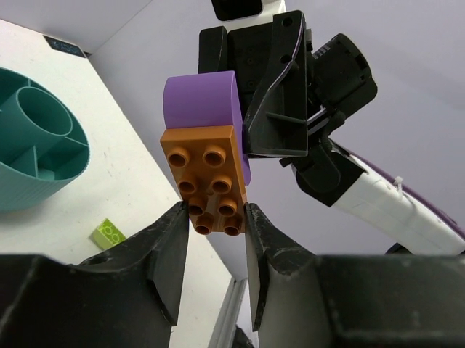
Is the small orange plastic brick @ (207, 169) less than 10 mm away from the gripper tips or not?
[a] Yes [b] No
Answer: [b] No
